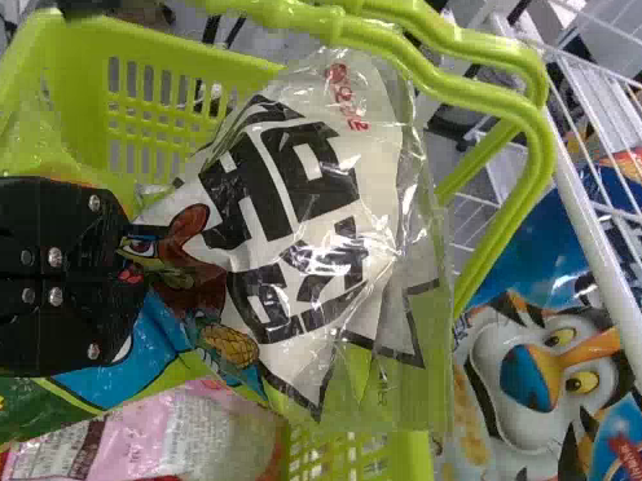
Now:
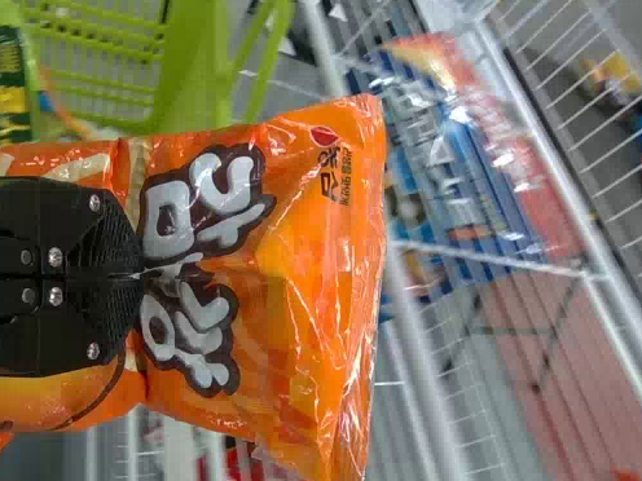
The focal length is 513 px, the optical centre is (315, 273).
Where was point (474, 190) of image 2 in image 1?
out of view
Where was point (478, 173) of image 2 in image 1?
out of view
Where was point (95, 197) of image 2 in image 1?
on the gripper
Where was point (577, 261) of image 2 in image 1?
out of view
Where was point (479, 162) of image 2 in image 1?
out of view
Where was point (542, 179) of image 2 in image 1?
out of view
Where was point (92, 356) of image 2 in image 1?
on the gripper
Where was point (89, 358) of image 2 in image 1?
on the gripper
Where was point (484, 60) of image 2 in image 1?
out of view
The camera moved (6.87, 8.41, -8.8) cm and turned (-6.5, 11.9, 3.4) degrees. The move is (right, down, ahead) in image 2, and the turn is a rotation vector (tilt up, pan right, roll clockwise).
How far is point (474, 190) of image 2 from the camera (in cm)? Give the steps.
Match in image 1: out of view, so can't triangulate
Estimated depth ≈ 46.6 cm
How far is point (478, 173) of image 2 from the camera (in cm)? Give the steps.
Match in image 1: out of view, so can't triangulate
Estimated depth ≈ 47.2 cm
